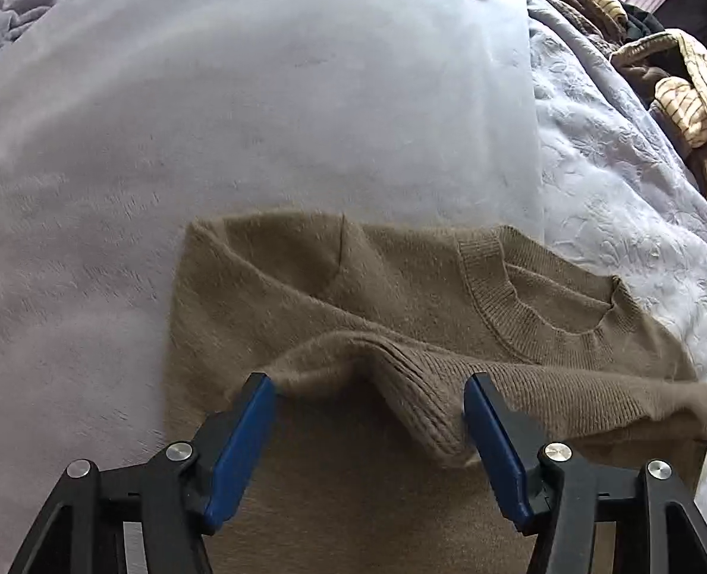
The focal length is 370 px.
1. What distance separates the surface at <424, 389> from the camera in cm? Round it. Just the number.
13
2. Tell me how far into the scene the surface at <373, 2> sits, measured from the camera. I need it in cm. Round it. Just the number.
30
3. Which of the surface at <87, 144> or the surface at <314, 52> is the shorter distance from the camera?
surface at <87, 144>
